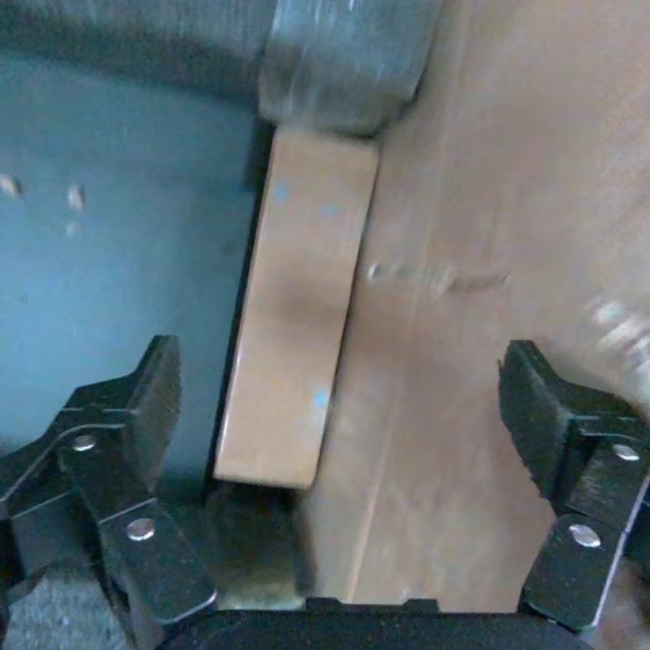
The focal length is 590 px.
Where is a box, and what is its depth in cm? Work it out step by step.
Location: (294, 325)
Edge pixels: (263, 483), (328, 136)
Size in pixels = √((328 - 263)² + (483 - 136)²) = 353 px
Physical size ≈ 17.6 cm
Distance = focal length · physical size / size in pixels = 590 · 17.6 / 353 = 29.4 cm
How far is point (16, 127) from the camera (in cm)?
30.6
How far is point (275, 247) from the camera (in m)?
0.286
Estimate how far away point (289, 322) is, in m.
0.291
